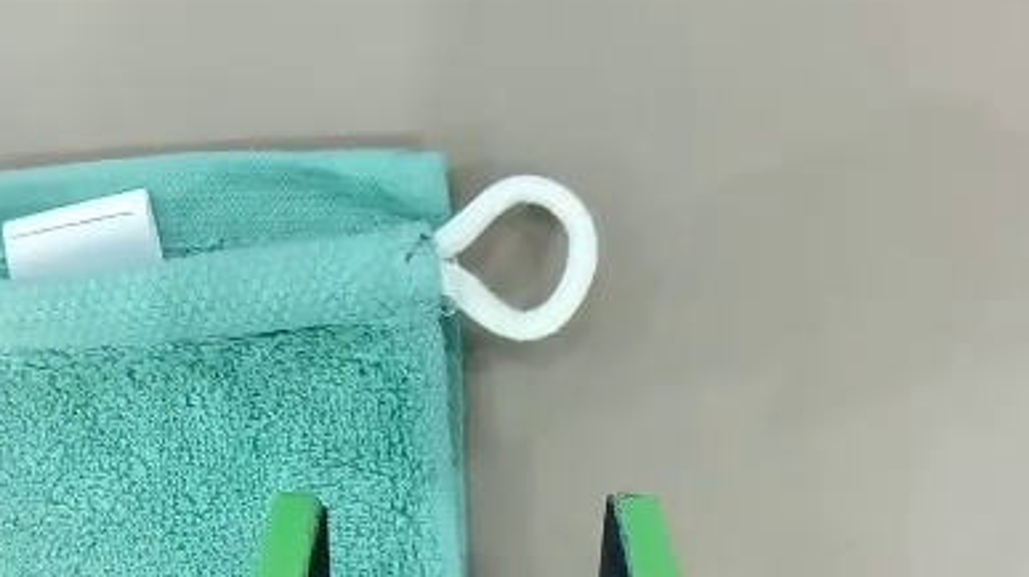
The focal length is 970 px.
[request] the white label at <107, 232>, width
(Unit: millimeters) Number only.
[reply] 13
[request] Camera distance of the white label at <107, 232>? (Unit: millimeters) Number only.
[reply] 176
